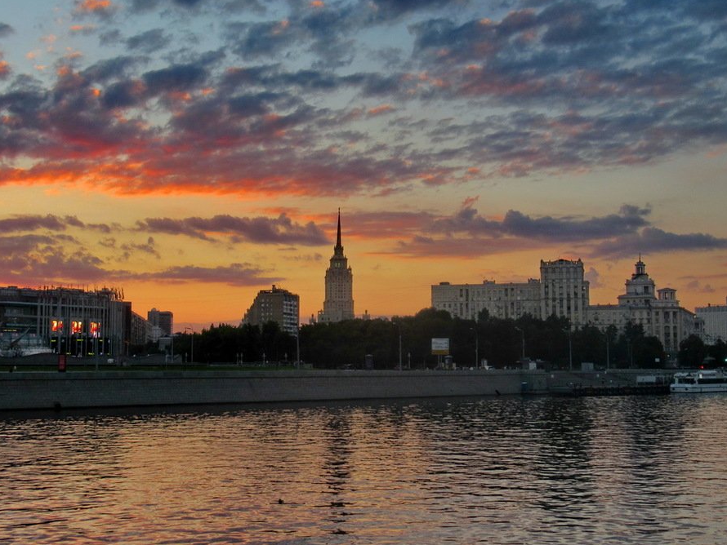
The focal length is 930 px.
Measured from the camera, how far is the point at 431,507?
40674 millimetres

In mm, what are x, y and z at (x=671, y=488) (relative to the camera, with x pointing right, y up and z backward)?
(15250, -10724, -46381)

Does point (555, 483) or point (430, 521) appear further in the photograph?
point (555, 483)

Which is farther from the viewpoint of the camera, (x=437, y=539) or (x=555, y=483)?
(x=555, y=483)

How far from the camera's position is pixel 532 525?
3679 centimetres

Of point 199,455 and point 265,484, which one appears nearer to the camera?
point 265,484

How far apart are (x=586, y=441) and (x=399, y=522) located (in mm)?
37715

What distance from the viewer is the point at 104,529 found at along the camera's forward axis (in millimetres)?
35522

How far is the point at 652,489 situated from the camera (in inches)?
1801

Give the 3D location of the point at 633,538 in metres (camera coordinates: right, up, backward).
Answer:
(9.88, -9.77, -34.21)

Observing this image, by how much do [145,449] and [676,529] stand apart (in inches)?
1468

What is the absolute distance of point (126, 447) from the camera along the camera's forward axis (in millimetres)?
63162

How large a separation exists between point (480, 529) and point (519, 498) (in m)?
7.54

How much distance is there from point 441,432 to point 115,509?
139 ft

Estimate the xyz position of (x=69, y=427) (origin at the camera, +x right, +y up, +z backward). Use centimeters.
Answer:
(-2525, -1332, -7963)

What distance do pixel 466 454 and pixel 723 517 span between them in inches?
949

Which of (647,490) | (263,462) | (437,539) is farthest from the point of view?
(263,462)

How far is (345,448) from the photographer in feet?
210

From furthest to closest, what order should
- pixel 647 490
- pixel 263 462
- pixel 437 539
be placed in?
pixel 263 462, pixel 647 490, pixel 437 539

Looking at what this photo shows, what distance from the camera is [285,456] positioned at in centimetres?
5848

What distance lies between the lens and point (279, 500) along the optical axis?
1648 inches

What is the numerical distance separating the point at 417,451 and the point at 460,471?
1043cm

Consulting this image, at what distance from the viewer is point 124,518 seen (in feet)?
124
